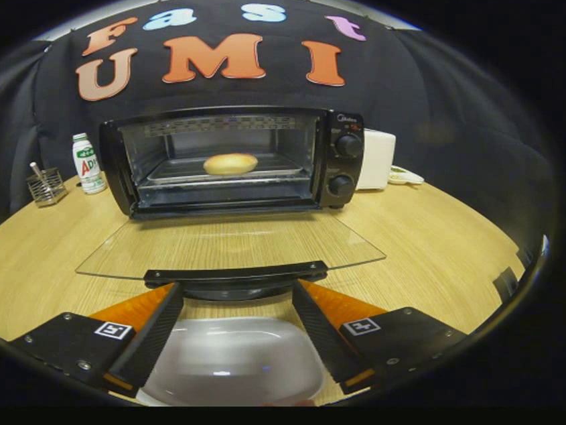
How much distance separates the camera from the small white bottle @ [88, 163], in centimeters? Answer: 34.2 centimeters from the camera.
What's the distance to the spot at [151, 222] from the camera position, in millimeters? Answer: I'd say 282 millimeters.
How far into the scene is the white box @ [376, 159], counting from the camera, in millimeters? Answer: I'd estimate 367 millimeters.
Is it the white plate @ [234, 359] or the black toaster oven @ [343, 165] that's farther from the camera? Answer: It would be the black toaster oven.
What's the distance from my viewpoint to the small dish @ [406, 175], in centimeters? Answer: Roughly 47.9 centimeters.
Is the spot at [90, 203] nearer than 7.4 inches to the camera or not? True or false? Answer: false
